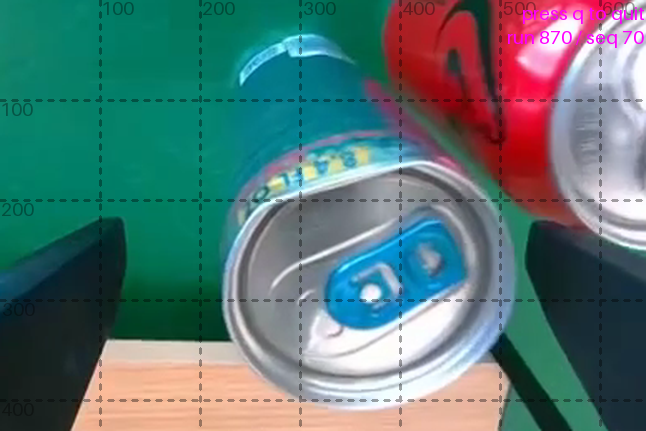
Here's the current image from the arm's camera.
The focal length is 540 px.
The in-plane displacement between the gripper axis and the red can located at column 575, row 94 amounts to 2 inches to the right and 1 inch up.
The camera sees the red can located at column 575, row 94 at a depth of 4 inches.
